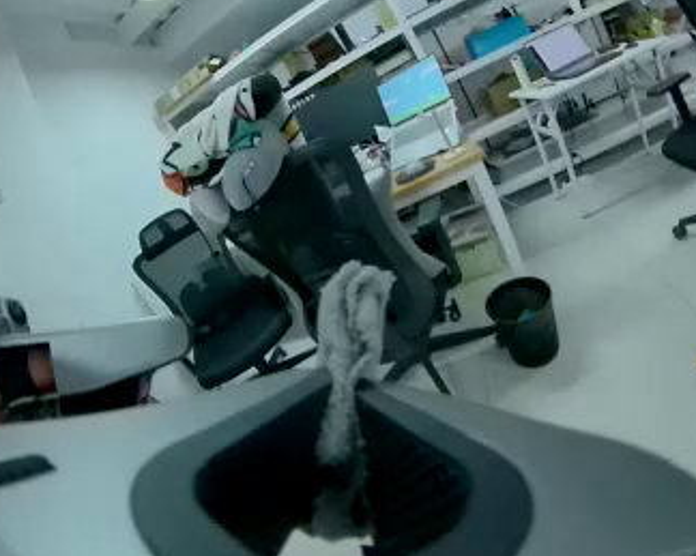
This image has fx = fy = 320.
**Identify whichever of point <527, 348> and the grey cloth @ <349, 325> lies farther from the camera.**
Farther: point <527, 348>

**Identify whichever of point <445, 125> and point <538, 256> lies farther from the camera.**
Farther: point <538, 256>

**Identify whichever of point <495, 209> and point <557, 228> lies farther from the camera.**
Farther: point <557, 228>

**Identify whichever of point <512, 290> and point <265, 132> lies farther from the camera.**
Farther: point <512, 290>

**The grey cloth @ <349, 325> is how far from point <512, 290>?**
About 127.9cm.

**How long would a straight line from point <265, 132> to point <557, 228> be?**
About 177.5cm.

